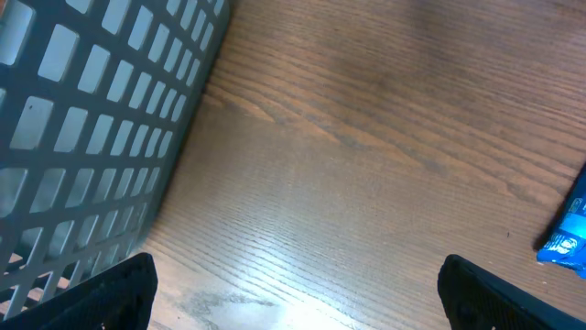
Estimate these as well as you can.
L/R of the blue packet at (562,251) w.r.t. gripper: right
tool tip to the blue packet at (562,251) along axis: 0.135 m
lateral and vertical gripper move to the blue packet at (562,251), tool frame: right: 0.242 m, down: 0.114 m
